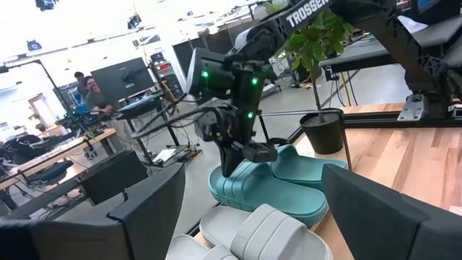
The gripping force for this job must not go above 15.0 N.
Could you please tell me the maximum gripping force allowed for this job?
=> 15.0 N
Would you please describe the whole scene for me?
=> A robot arm with a dark gripper reaches over some slip-on sandals beside a wooden tabletop, with a potted plant close by. Behind it is a bright, busy workspace with desks, monitors and people in the background.
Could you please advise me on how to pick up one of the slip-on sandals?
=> Grip it gently by the strap across the top and lift it slowly so that it doesn't twist or slip.
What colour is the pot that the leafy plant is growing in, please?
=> Black or very dark
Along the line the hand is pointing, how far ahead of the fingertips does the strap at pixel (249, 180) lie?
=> Roughly 31 cm.
